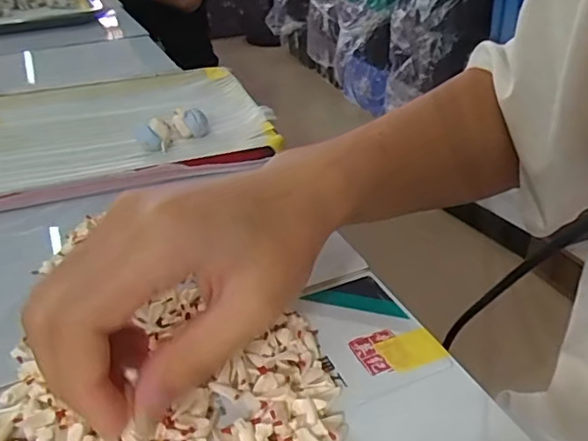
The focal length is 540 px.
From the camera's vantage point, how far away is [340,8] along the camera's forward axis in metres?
2.670

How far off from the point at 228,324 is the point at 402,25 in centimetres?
231.2

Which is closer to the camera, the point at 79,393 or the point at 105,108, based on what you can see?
the point at 79,393

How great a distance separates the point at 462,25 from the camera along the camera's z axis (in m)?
1.988

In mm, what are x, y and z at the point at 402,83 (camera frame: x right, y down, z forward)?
(475, -600, 2349)

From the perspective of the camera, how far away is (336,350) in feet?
0.795

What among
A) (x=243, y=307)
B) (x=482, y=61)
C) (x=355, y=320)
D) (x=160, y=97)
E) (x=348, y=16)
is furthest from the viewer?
(x=348, y=16)

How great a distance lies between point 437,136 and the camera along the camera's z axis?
11.41 inches

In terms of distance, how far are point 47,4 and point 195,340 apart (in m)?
0.933

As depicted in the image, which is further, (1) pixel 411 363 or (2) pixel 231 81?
(2) pixel 231 81

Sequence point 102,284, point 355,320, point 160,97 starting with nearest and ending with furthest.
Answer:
point 102,284
point 355,320
point 160,97

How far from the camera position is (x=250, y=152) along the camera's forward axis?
15.03 inches

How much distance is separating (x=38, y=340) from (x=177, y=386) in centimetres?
4.7

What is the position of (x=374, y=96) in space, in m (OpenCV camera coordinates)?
(0.421, -0.648, 2.804)

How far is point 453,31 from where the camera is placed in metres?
2.009

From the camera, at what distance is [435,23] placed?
6.875 ft

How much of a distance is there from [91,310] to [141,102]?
364 mm

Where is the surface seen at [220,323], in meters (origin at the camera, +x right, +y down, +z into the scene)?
(-0.025, 0.035, 0.185)

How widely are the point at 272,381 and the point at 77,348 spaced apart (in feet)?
0.280

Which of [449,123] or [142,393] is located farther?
[449,123]

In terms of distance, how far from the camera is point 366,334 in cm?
25.0

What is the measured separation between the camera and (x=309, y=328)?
0.252m

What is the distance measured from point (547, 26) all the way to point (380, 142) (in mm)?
110
